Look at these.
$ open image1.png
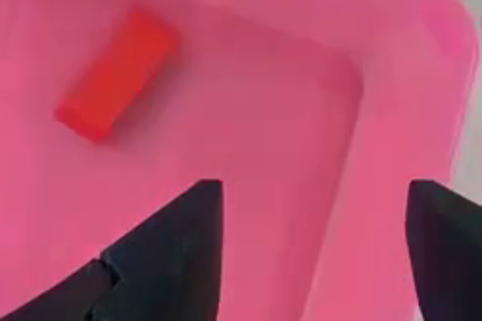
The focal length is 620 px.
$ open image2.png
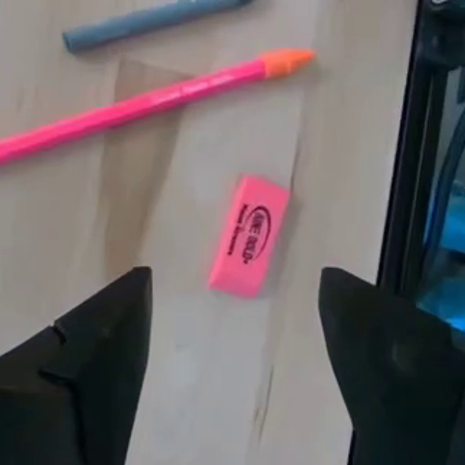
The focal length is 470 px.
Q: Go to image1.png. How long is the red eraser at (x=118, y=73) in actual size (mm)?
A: That's around 51 mm.
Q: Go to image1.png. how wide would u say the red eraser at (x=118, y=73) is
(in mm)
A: I'd say 19 mm.
